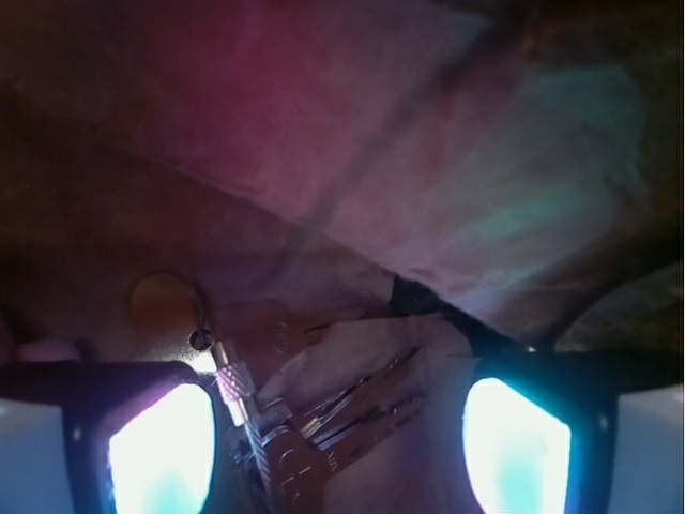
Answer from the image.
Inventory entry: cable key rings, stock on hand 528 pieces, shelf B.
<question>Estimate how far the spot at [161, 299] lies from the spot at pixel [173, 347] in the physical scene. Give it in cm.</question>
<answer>around 1.3 centimeters</answer>
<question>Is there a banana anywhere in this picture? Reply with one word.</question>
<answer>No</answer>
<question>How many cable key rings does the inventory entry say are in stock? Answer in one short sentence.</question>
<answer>The entry lists 528 pieces in stock.</answer>
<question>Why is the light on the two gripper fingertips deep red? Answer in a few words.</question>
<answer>It isn't red; it's bright bluish-white.</answer>
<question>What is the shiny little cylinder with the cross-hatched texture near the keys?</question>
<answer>It is a knurled metal barrel fitting on a cable loop.</answer>
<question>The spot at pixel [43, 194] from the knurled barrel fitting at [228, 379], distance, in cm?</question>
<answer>around 6.4 centimeters</answer>
